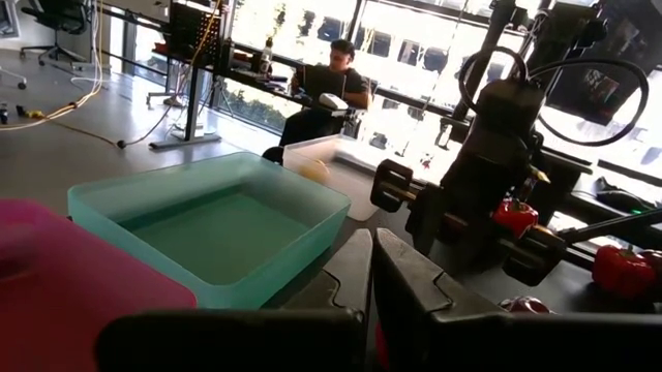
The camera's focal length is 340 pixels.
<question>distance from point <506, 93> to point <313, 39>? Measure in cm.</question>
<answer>327</answer>
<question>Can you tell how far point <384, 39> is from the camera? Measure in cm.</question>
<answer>306</answer>
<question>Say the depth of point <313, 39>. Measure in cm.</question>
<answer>326</answer>
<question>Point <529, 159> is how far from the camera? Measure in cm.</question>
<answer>30</answer>
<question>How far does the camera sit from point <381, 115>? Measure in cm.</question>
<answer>321</answer>
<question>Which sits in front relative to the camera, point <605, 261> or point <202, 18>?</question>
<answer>point <605, 261></answer>
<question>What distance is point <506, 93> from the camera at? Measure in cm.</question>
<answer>31</answer>
